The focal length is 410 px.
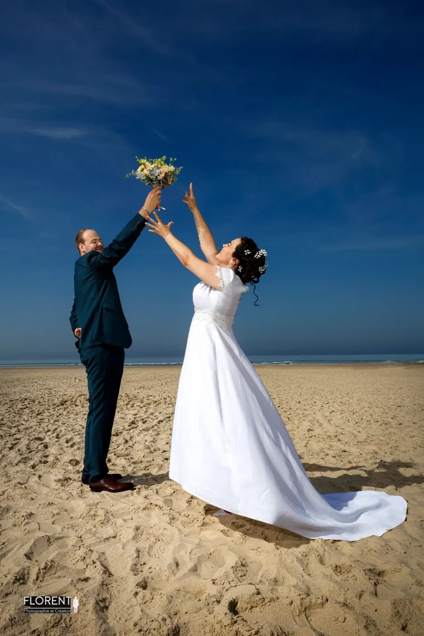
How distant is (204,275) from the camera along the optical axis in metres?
3.52

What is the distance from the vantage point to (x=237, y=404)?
10.8ft

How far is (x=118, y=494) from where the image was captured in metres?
4.17

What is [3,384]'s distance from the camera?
1675 cm

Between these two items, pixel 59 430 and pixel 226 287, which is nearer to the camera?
pixel 226 287

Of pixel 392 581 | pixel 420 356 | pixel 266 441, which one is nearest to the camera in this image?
pixel 392 581

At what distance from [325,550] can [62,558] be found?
6.16 ft

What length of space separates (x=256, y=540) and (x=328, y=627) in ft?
3.46

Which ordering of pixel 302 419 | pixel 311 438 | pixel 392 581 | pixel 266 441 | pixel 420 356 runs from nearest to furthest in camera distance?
pixel 392 581, pixel 266 441, pixel 311 438, pixel 302 419, pixel 420 356

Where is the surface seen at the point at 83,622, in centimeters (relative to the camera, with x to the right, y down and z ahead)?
(-69, 163, 222)

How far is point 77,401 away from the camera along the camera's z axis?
419 inches

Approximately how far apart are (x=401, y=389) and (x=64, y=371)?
21.2 m

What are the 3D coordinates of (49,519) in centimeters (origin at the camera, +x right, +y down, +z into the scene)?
(-139, 173, 355)

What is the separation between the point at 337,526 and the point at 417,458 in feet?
10.2

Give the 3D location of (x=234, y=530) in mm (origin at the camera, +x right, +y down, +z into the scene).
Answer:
(185, 1760, 3438)

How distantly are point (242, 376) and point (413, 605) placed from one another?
1.83 metres

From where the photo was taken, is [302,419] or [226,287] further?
[302,419]

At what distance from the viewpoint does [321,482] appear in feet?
15.4

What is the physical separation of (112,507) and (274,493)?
169 cm

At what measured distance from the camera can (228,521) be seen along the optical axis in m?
3.62

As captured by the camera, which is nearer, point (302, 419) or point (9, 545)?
point (9, 545)

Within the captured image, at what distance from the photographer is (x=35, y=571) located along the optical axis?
271 cm

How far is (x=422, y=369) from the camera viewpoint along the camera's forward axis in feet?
83.8
